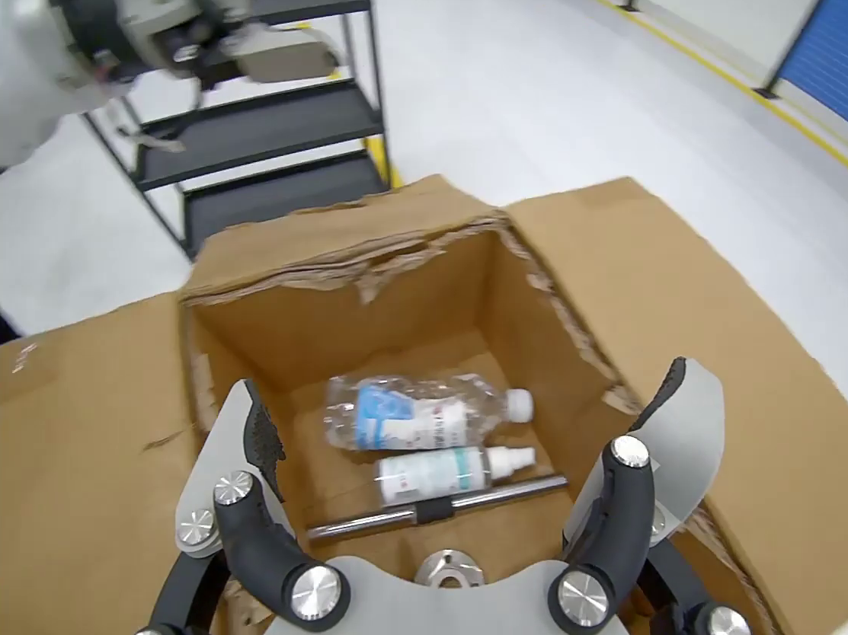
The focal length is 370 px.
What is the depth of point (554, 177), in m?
1.634
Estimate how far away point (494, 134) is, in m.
1.810
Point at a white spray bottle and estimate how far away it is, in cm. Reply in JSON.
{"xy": [446, 470], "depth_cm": 30.0}
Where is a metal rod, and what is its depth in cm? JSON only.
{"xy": [440, 508], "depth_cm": 30.0}
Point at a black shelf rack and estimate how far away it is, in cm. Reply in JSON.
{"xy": [263, 122], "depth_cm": 121.6}
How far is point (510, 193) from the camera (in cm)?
157.9
